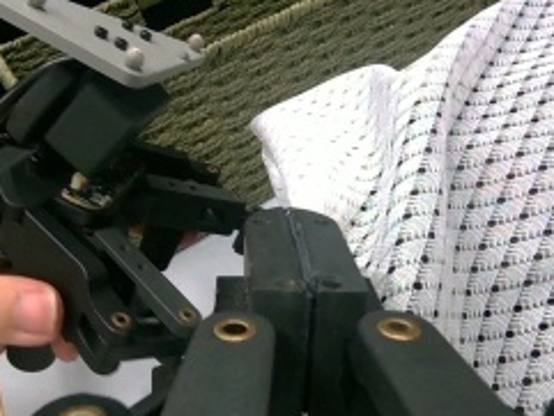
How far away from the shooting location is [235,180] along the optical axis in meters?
0.342

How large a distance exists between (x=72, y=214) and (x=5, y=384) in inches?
7.36

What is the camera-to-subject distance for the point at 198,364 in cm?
6.3

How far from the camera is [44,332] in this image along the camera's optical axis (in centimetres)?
15.4

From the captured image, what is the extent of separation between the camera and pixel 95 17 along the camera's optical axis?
0.164 metres

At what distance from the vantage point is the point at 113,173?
188 mm

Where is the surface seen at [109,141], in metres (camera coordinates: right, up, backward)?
(-0.054, 0.021, -0.157)

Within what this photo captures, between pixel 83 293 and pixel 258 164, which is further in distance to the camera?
pixel 258 164

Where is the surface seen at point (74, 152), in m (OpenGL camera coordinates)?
(-0.066, 0.018, -0.160)

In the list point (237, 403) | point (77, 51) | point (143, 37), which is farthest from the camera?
point (143, 37)

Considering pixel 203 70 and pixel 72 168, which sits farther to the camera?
pixel 203 70

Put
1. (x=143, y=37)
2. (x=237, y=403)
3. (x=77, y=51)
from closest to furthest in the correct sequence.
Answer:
(x=237, y=403) → (x=77, y=51) → (x=143, y=37)

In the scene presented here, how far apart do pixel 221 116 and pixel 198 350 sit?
0.264 meters

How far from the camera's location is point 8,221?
0.517ft

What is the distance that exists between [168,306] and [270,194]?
21.9 centimetres

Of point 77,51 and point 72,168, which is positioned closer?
point 77,51

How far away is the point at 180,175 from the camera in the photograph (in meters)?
0.230

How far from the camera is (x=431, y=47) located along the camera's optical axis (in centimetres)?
39.2

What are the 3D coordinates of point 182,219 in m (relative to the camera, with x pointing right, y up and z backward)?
(-0.042, -0.005, -0.218)

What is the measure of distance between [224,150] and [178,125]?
0.038 m

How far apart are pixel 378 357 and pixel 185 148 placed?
0.264 metres

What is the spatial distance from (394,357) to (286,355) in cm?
2.0

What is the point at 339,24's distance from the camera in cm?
33.8
